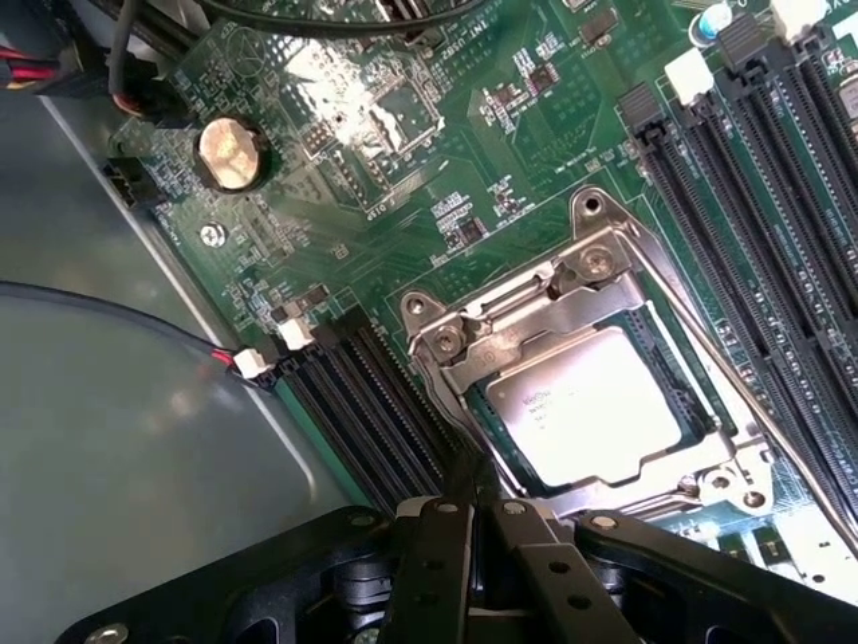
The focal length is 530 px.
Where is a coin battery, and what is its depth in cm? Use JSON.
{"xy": [229, 149], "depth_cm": 15.3}
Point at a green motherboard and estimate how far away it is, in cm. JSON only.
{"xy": [402, 175], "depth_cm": 14.6}
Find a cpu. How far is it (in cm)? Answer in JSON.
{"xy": [591, 403], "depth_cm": 14.4}
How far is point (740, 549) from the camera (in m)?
0.15
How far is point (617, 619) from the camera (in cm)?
7.1
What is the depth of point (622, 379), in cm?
14.0
